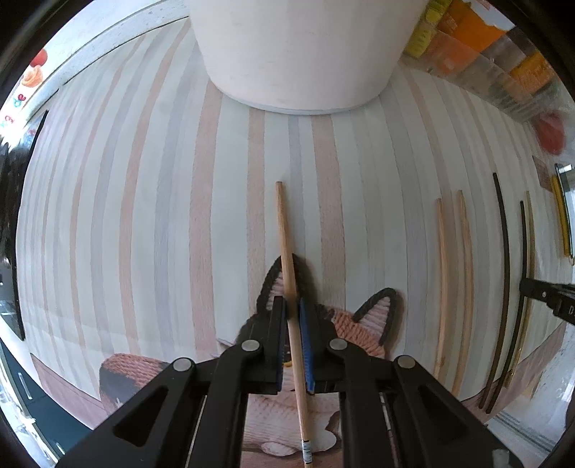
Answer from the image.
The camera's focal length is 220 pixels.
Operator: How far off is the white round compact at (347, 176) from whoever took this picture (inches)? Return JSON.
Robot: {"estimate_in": null}
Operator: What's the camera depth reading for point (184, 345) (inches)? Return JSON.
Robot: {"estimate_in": 5}
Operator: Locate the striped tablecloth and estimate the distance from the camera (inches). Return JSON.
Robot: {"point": [143, 216], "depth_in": 5}
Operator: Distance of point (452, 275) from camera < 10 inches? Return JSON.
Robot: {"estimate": true}
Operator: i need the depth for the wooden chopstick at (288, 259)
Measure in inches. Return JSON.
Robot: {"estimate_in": 5}
